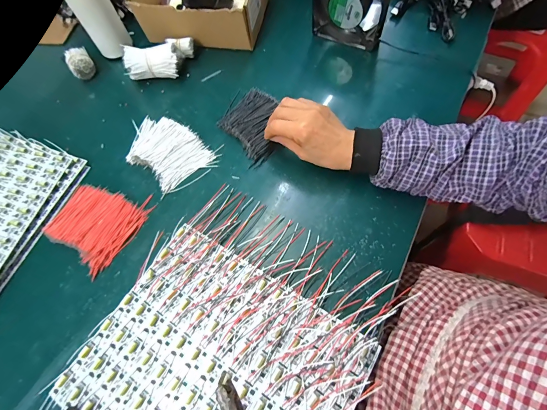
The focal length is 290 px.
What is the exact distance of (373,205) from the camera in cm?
39.6

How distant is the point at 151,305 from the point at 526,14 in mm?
1191

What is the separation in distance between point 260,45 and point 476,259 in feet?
2.056

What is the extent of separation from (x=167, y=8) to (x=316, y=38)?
26.7cm

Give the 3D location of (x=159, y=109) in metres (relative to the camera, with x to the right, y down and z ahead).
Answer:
(-0.198, -0.166, 0.507)

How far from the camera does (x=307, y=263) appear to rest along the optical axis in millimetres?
365

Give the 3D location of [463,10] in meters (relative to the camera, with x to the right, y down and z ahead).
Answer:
(0.346, -0.354, 0.529)

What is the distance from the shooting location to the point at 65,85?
544 millimetres

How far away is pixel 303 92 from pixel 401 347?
408mm

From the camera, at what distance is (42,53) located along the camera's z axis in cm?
59.0

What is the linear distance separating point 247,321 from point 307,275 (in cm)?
8.9

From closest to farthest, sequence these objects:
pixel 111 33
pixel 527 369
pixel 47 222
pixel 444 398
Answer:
pixel 527 369 < pixel 444 398 < pixel 47 222 < pixel 111 33

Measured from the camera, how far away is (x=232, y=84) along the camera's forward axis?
51.5 centimetres

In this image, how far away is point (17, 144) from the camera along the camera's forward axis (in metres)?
0.469

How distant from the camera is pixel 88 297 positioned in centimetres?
37.3

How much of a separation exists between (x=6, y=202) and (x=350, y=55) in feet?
2.001

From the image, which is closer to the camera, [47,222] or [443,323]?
[443,323]

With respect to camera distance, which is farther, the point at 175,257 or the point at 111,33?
the point at 111,33

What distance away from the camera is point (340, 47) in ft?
1.789

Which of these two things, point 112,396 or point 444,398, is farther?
point 112,396

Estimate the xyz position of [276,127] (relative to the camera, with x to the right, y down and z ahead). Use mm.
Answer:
(4, -102, 382)

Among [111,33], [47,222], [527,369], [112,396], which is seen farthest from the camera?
[111,33]

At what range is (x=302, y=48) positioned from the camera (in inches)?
21.69
